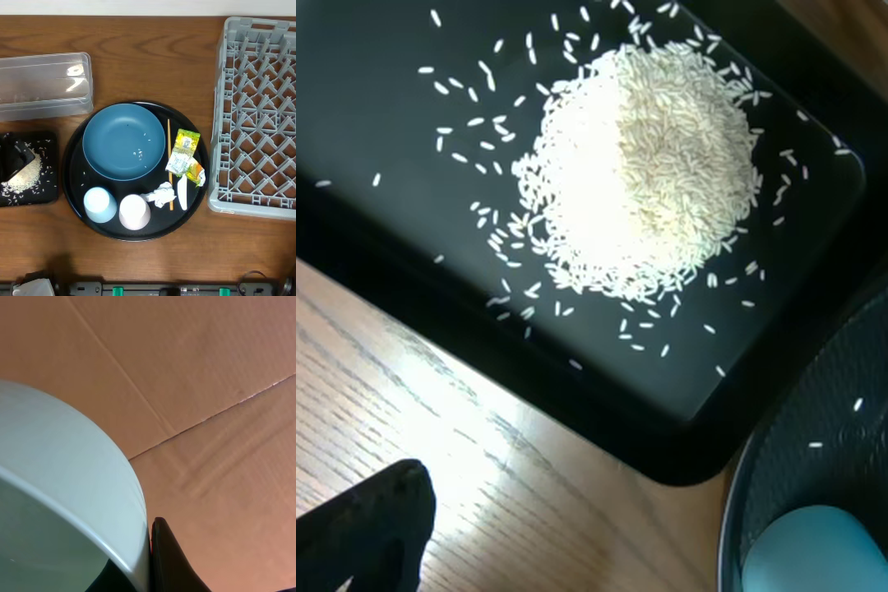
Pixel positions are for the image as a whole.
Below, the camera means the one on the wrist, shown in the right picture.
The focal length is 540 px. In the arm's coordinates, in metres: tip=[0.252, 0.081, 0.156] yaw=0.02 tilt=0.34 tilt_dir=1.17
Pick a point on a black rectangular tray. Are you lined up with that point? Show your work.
Black rectangular tray: pixel (299, 140)
Where the gripper would land: (620, 319)
Gap right in the picture ≈ -0.136 m
Gap up in the picture ≈ 0.080 m
Picture right, in the arm's axes = (cos(yaw), sin(yaw)) = (cos(0.02), sin(0.02)) = (1.000, 0.020)
Picture up, in the arm's axes = (-sin(yaw), cos(yaw)) = (-0.020, 1.000)
Move = gap right × picture right + gap up × picture up = -0.136 × (1.000, 0.020) + 0.080 × (-0.020, 1.000) = (-0.138, 0.077) m
Target = tip + move = (0.252, 0.081) + (-0.138, 0.077) = (0.114, 0.158) m
Distance to move = √((-0.138)² + 0.077²) = 0.158 m
Lined up (within 0.02 m)? 0.158 ≥ 0.02, so no
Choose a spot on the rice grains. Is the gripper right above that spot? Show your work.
Rice grains: pixel (633, 173)
Where the gripper would land: (620, 319)
Gap right in the picture ≈ 0.006 m
Gap up in the picture ≈ 0.068 m
Picture right, in the arm's axes = (cos(yaw), sin(yaw)) = (cos(0.02), sin(0.02)) = (1.000, 0.020)
Picture up, in the arm's axes = (-sin(yaw), cos(yaw)) = (-0.020, 1.000)
Move = gap right × picture right + gap up × picture up = 0.006 × (1.000, 0.020) + 0.068 × (-0.020, 1.000) = (0.005, 0.068) m
Target = tip + move = (0.252, 0.081) + (0.005, 0.068) = (0.257, 0.149) m
Distance to move = √(0.005² + 0.068²) = 0.068 m
Lined up (within 0.02 m)? 0.068 ≥ 0.02, so no
